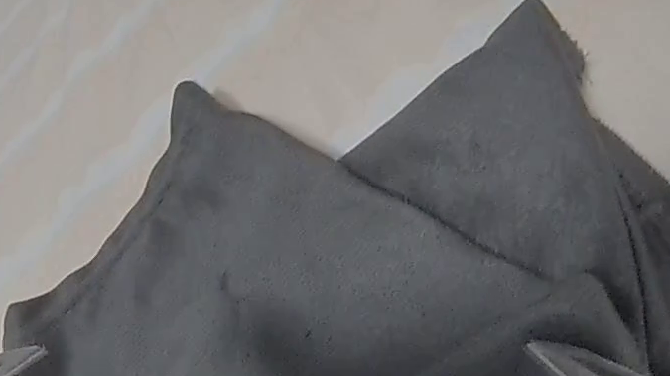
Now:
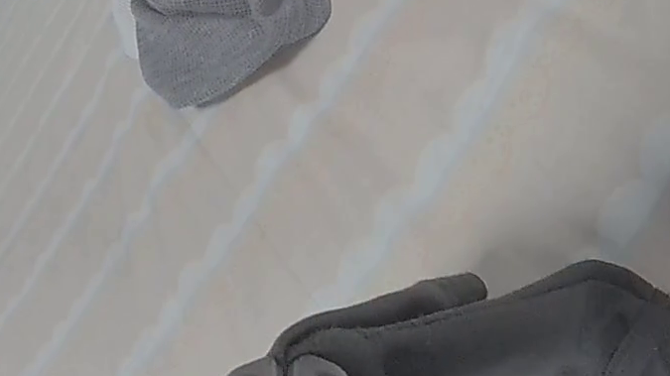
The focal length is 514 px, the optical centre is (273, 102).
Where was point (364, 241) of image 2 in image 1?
[255, 8]
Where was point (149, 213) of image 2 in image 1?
[64, 15]
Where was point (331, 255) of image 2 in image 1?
[218, 24]
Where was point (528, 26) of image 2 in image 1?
out of view
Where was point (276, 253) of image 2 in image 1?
[167, 30]
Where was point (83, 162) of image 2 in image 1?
out of view
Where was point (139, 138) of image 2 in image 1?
out of view
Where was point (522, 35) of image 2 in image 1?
out of view
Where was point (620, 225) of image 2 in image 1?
out of view
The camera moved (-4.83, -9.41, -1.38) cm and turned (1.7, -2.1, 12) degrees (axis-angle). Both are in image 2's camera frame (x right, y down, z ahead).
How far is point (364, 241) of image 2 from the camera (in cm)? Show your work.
In image 1: (255, 8)
Lens distortion: small
Without the rotation = (255, 8) rotated by (-1.7, 2.1, -12) degrees = (256, 27)
Parallax in y = 27 - 241 = -214 px
Pixels from centre = 27 - 102 = -75 px
Depth = (focal length * move down - pixels from centre * move ahead) / parallax = (514 * (-9.41) - (-75) * (-1.38)) / (-214) = (-4836.74 - 103.5) / (-214) = -4940.24 / (-214) = 23.1 cm
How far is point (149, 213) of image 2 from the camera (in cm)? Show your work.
In image 1: (64, 15)
Lens distortion: too large to triangulate
Estimated depth ≈ 34.0 cm
